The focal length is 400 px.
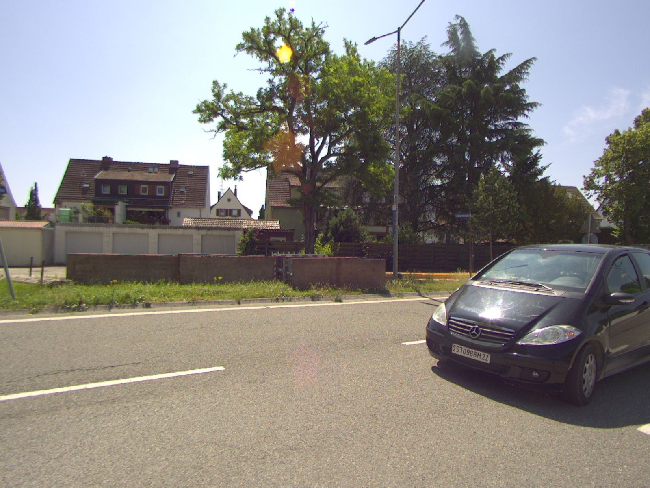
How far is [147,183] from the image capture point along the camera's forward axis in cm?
4617

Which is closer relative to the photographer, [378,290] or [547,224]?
[378,290]

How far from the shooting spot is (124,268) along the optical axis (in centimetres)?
1144

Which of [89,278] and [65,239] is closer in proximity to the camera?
[89,278]

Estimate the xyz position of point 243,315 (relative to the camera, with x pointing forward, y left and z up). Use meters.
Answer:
(7.61, 1.58, -1.31)

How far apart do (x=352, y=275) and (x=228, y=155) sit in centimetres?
993

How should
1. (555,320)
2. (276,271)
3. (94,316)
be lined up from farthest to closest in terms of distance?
1. (276,271)
2. (94,316)
3. (555,320)

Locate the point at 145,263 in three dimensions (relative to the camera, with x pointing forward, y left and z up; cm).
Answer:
(1163, 531, -55)

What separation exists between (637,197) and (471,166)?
10540mm

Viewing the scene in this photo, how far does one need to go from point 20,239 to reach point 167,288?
70.6ft

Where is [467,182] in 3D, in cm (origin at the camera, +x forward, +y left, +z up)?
(3160, -1107, 457)

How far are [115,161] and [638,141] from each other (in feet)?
167

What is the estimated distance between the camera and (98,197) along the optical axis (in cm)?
4361

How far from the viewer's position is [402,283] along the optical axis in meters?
12.9

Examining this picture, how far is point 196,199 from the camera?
155 ft

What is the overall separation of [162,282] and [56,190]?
43820mm

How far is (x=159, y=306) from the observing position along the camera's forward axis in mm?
8225

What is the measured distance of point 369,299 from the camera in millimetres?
10229

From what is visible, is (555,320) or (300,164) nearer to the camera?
(555,320)

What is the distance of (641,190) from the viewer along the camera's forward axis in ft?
89.3

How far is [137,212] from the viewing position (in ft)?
142

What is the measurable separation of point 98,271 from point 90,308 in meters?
3.94

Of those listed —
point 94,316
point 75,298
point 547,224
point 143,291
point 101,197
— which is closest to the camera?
point 94,316
